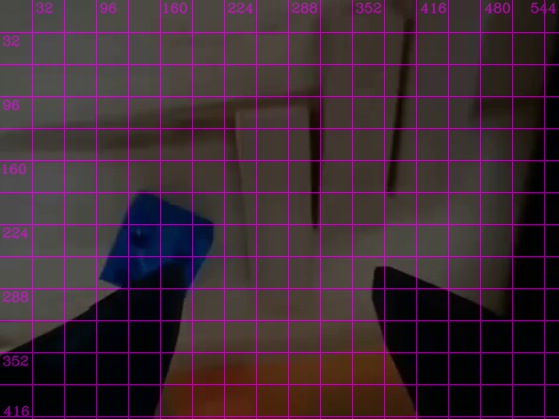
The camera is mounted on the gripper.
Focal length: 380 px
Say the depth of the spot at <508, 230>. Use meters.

0.171 m.

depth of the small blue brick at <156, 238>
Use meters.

0.131 m.

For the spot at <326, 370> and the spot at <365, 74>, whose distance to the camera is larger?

The spot at <326, 370>.

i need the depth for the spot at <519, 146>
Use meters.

0.158 m.

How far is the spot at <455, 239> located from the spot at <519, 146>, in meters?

0.044 m.

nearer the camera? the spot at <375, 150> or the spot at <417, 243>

The spot at <375, 150>.

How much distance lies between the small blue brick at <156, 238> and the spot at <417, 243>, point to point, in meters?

0.108 m.

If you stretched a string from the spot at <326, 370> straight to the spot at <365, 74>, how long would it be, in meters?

0.126 m.

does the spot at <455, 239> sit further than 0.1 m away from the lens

Yes.

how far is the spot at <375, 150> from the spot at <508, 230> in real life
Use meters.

0.078 m.

